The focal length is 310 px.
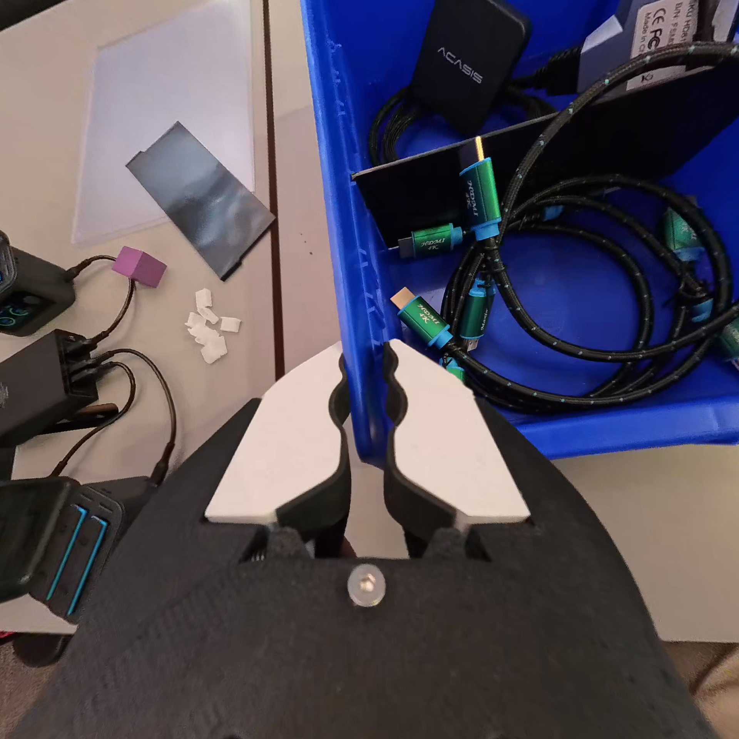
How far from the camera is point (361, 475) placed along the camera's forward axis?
0.671 ft

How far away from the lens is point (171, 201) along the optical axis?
308mm

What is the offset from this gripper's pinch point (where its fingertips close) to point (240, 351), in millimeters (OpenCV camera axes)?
(-108, -5, 115)

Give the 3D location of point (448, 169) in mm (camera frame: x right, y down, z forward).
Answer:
(40, -102, 159)

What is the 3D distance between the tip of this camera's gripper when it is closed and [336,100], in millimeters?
136

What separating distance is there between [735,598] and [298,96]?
45.5 centimetres

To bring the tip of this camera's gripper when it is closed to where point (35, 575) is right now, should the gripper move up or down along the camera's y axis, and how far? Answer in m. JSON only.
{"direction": "down", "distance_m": 0.142}

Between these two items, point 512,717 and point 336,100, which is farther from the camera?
point 336,100

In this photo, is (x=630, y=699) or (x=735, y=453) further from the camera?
(x=735, y=453)

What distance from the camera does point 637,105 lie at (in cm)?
13.8

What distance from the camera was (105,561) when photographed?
0.192 meters

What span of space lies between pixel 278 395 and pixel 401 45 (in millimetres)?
269

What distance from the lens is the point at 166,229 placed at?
30.2 centimetres

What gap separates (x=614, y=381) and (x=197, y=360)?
29.8 cm

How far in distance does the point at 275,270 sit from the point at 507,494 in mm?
253

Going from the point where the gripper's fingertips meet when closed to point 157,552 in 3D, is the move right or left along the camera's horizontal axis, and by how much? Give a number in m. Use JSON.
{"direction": "left", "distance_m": 0.039}

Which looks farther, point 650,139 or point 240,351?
point 240,351

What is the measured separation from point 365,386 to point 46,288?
35.3 cm

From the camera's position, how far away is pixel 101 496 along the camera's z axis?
0.666 ft

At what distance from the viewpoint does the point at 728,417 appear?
124 millimetres

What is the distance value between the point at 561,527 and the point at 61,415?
0.377m

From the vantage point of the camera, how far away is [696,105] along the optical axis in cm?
14.1

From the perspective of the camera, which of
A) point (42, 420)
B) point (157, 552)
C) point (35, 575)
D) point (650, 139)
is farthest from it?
point (42, 420)

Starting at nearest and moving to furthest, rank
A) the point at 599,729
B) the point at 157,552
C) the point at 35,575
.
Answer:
the point at 599,729 → the point at 157,552 → the point at 35,575

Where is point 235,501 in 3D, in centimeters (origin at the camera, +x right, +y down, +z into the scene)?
(-2.8, 2.8, 6.5)

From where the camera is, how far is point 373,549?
0.636 feet

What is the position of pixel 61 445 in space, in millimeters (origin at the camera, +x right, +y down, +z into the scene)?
(-279, 68, 281)
